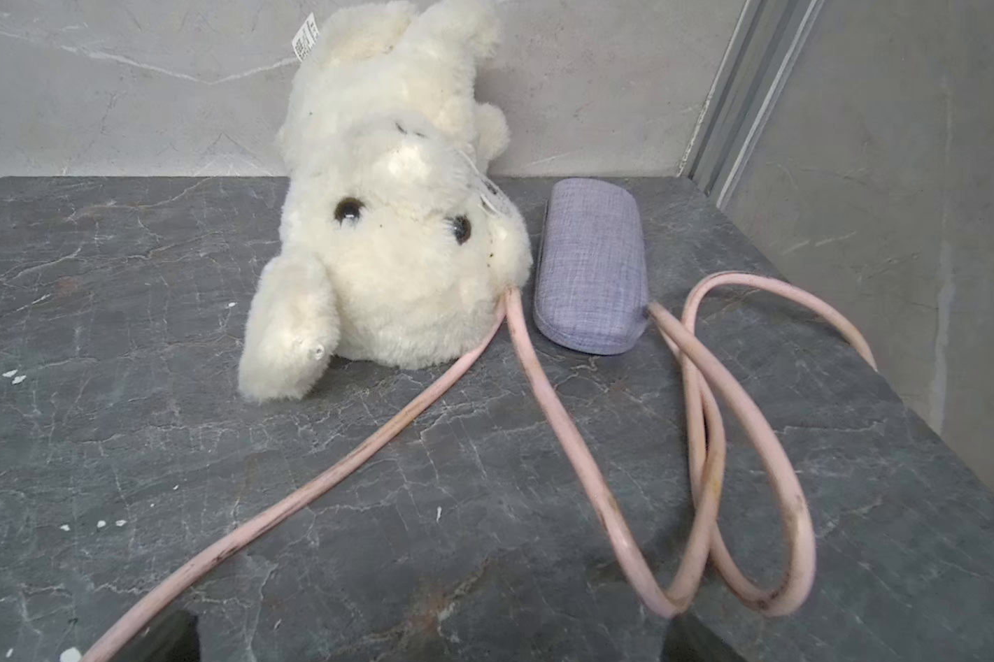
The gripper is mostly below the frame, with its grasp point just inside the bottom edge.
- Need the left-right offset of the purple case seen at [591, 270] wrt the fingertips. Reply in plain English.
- About 3.3 inches right, I think.
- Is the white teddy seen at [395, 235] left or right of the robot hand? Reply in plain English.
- left
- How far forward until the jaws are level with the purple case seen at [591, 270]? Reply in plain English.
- That'd be 7.8 inches.
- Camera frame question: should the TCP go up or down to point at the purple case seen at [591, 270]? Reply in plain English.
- The answer is up.
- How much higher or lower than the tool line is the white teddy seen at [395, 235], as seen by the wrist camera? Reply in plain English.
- The white teddy seen at [395, 235] is 1.8 inches up.
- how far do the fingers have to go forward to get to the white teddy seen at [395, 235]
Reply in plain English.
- Looks like 5.2 inches.
